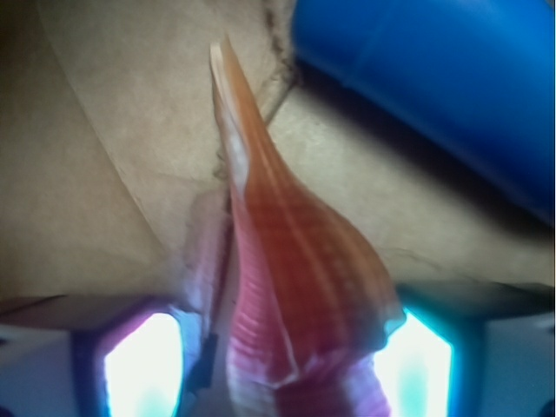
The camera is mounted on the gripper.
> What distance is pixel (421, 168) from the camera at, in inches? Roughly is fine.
Looks like 4 in.
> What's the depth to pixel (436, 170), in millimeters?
89 mm, roughly.
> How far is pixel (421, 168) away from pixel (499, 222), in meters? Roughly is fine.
I'd say 0.03 m.
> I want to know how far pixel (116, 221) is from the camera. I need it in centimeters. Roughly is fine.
That's 9 cm.
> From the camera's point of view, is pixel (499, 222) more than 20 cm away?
No
